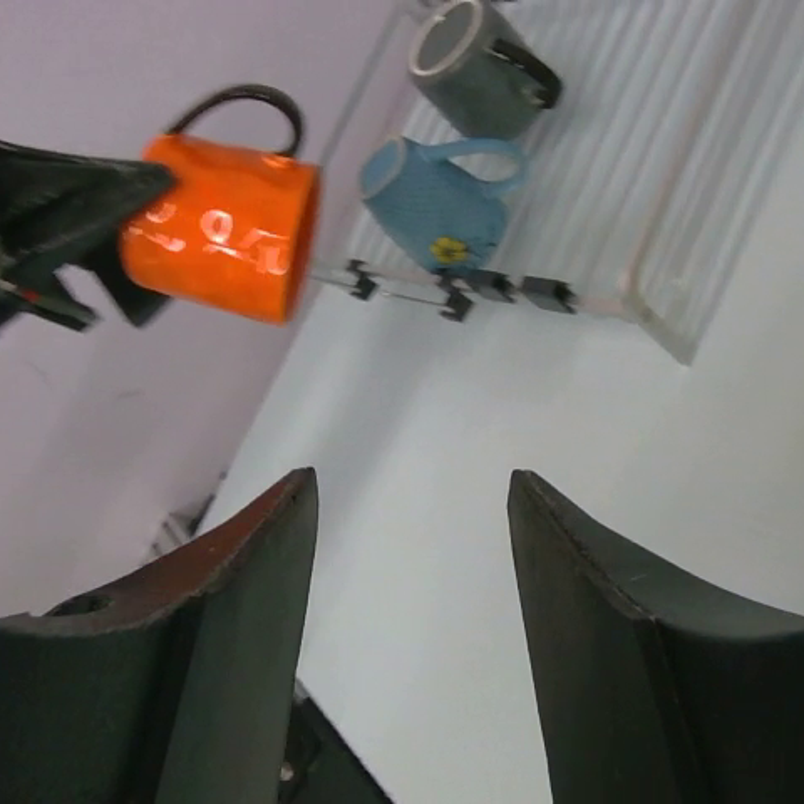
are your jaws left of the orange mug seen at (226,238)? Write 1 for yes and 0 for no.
0
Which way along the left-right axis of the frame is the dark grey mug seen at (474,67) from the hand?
right
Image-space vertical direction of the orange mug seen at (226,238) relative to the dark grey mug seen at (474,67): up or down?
down
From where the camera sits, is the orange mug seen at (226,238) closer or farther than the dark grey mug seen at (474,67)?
closer
